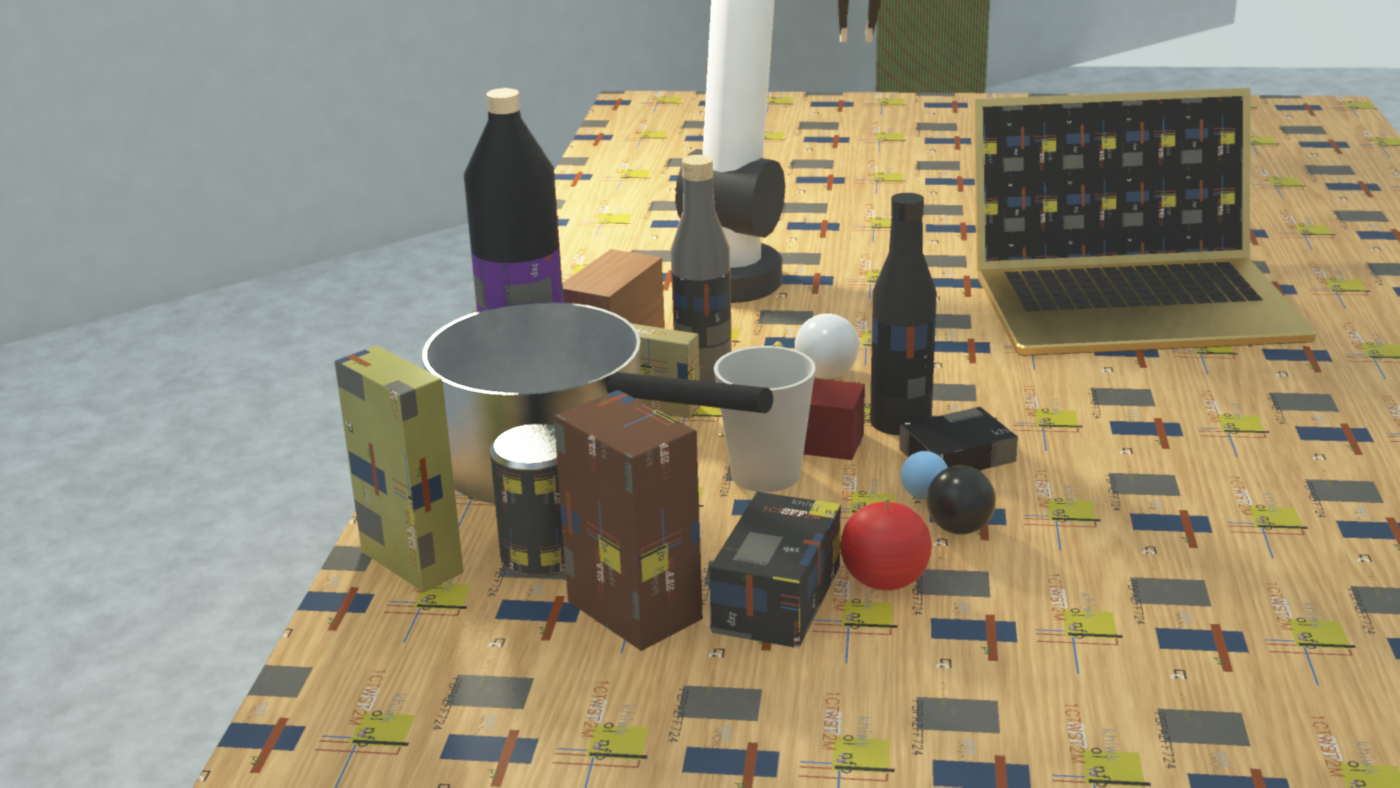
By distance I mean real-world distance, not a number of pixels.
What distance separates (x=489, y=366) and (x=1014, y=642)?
60.5 cm

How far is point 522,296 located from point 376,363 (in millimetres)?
300

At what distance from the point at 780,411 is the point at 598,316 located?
0.24m

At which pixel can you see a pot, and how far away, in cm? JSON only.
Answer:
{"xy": [542, 363], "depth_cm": 163.6}

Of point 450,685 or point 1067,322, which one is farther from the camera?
point 1067,322

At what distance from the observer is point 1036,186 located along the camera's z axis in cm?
190.7

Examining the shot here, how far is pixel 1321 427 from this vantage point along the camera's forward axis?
5.180 ft

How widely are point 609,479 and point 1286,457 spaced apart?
2.222ft

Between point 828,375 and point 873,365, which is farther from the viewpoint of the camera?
point 828,375

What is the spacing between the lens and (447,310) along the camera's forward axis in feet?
13.34

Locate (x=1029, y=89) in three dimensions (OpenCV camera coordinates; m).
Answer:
(1.117, -1.032, 5.592)

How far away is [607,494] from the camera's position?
4.093ft

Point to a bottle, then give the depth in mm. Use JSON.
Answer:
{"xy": [903, 324], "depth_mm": 1535}

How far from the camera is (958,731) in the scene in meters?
1.19

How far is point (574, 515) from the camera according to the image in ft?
4.25

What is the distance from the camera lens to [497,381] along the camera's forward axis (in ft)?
5.35

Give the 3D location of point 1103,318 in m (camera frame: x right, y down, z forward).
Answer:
(0.437, -0.082, 1.787)

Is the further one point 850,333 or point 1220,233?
point 1220,233

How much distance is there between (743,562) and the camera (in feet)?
4.20
